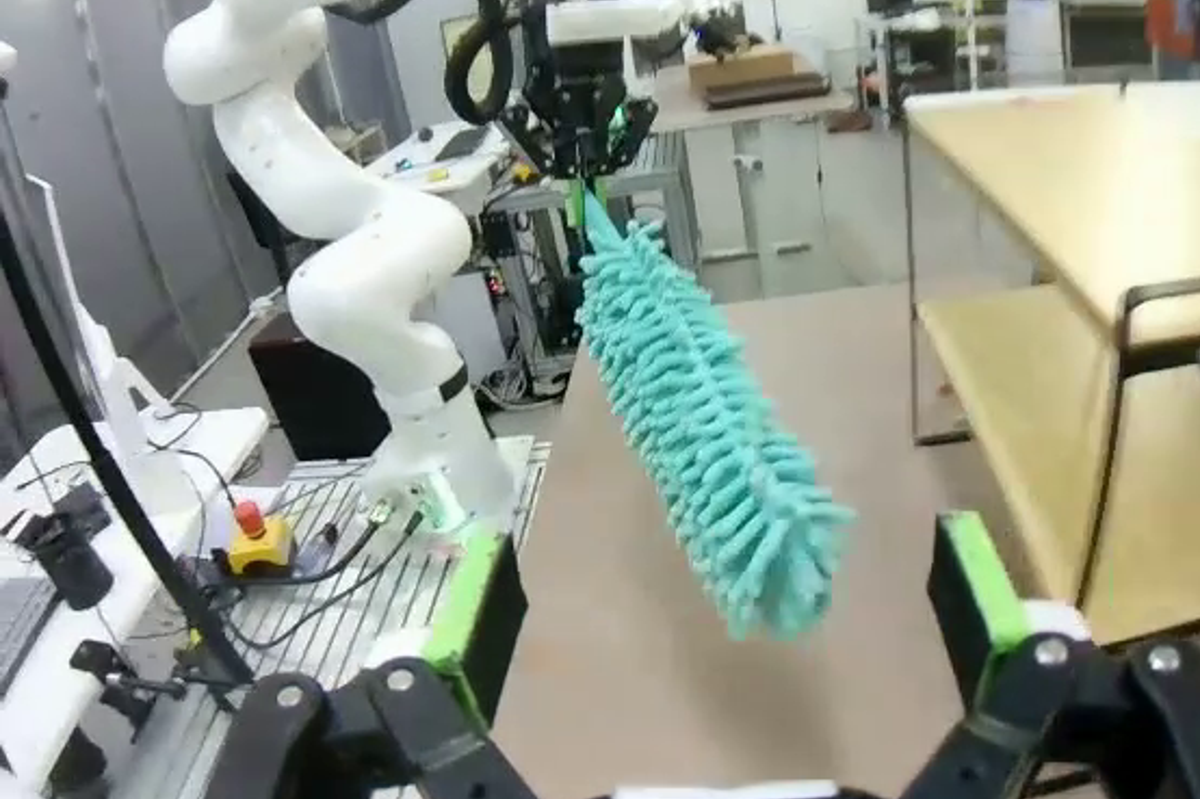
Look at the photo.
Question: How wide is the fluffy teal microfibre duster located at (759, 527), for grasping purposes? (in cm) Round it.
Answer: 9 cm

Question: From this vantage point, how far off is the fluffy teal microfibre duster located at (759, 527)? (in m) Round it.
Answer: 0.37 m

